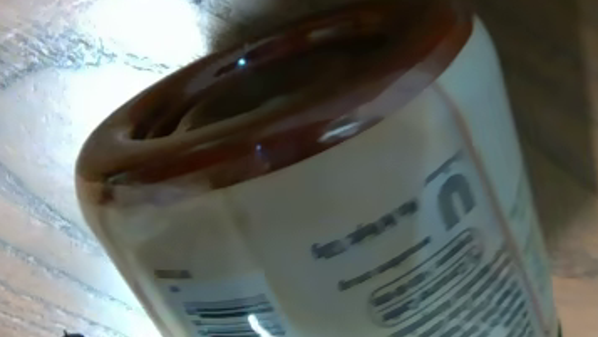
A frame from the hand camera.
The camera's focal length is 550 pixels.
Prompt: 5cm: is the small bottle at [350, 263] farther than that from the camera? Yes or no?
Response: yes

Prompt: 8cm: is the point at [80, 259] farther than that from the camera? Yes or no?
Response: yes

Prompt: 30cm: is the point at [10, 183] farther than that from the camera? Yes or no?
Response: no

